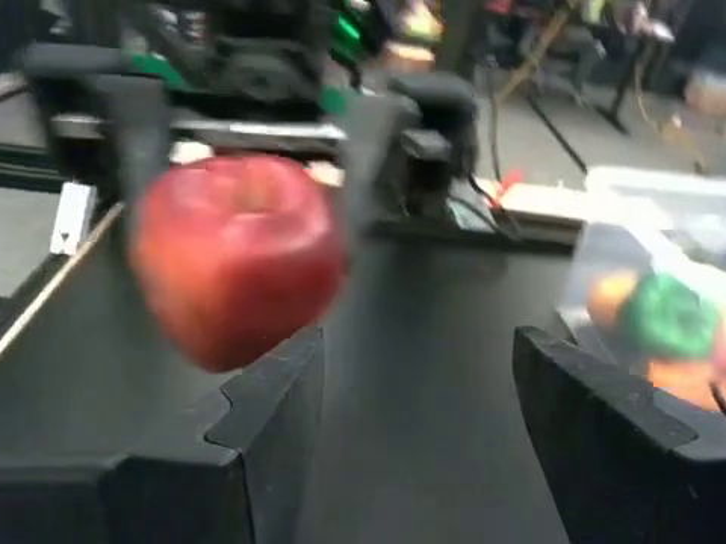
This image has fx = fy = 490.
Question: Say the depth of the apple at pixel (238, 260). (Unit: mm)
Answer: 139 mm

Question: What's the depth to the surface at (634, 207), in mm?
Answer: 453 mm

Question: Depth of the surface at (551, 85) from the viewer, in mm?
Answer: 3721 mm

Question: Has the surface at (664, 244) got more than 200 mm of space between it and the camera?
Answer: yes

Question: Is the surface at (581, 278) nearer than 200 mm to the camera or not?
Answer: no

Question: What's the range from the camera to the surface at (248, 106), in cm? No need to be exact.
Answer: 22 cm

